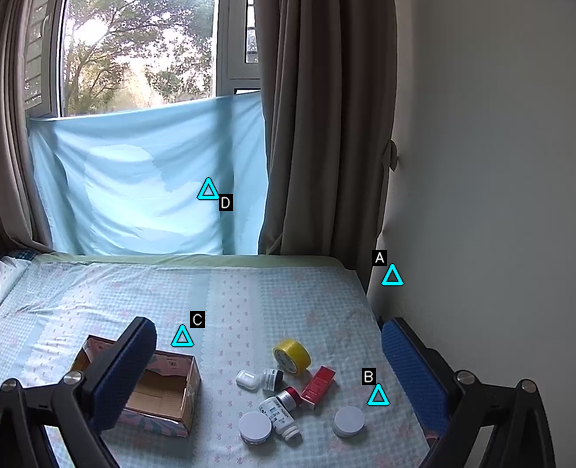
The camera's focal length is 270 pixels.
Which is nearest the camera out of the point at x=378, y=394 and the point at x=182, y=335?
point at x=378, y=394
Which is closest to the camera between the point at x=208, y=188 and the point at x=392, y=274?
point at x=392, y=274
